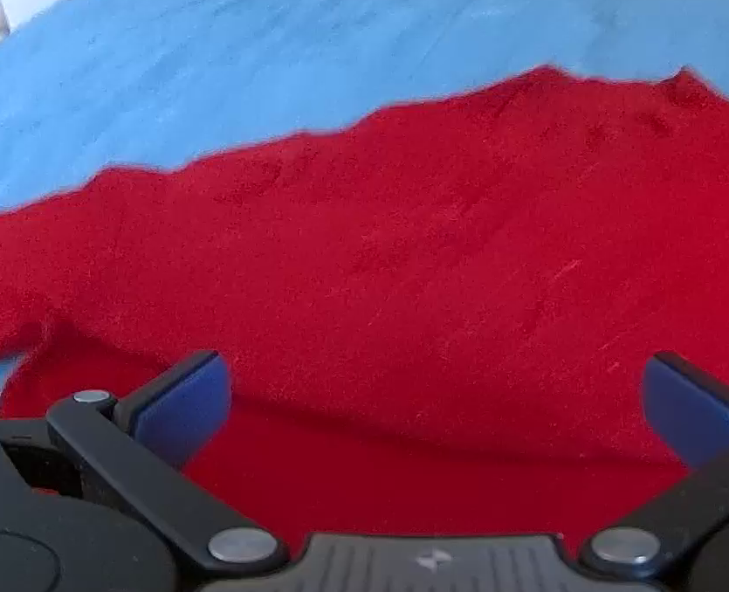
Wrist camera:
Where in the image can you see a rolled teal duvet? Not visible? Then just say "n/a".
n/a
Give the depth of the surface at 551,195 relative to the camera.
Estimated at 23.9 centimeters.
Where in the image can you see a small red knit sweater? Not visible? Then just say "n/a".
511,234
